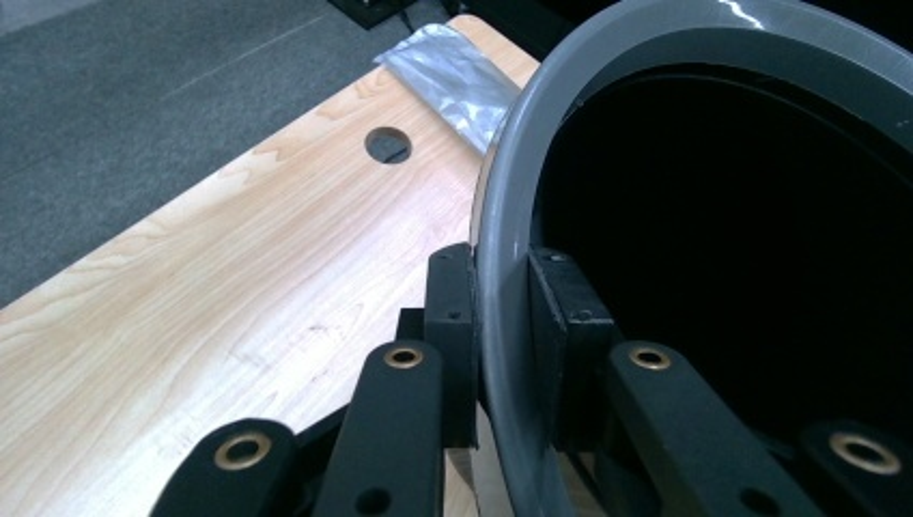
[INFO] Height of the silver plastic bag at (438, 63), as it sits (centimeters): 3.9
